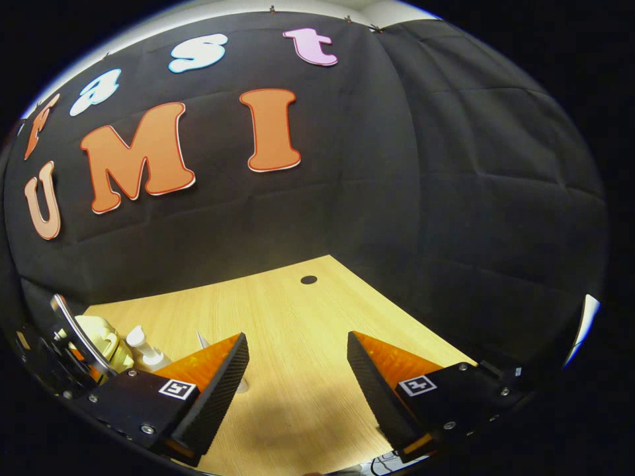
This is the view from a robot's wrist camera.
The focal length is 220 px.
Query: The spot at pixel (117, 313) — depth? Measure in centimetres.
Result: 44.6 centimetres
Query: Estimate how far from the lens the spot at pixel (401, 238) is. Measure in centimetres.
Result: 77.2 centimetres
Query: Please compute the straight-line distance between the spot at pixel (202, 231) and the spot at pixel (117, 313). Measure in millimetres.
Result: 501 millimetres
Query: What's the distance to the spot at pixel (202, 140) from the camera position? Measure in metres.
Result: 0.469 metres
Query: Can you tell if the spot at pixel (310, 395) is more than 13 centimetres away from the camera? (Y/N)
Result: Y
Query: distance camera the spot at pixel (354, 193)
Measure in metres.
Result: 0.776 metres
